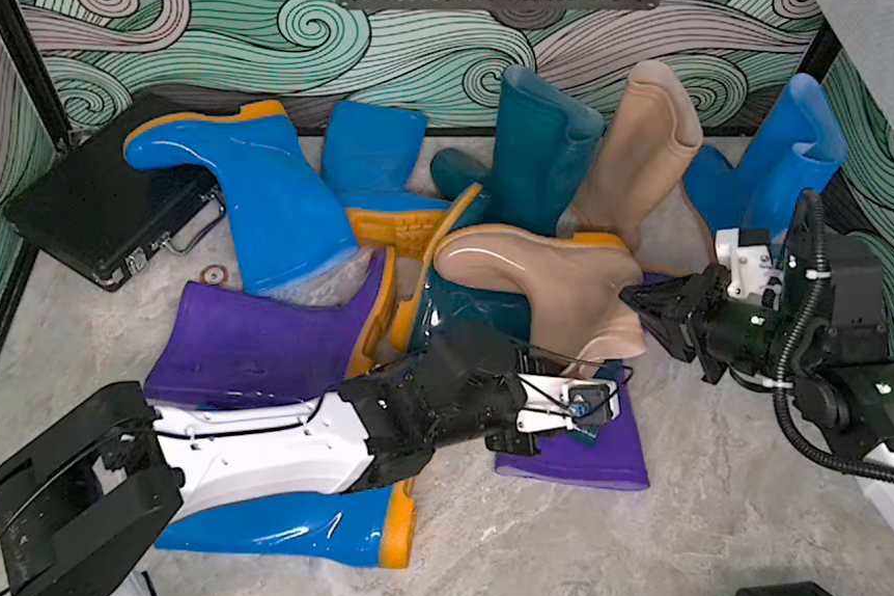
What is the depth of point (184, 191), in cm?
108.1
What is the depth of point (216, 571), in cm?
81.1
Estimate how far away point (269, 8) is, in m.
1.113
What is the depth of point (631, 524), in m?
0.845
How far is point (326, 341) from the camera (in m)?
0.945
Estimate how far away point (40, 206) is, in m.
1.082
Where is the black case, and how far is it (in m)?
(110, 216), 1.081 m
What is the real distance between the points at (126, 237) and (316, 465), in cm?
58.4
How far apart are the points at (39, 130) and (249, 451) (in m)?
0.903
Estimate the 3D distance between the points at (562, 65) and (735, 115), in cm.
31.8
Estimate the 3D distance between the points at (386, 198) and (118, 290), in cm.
39.0
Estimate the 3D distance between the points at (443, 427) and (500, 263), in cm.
28.4
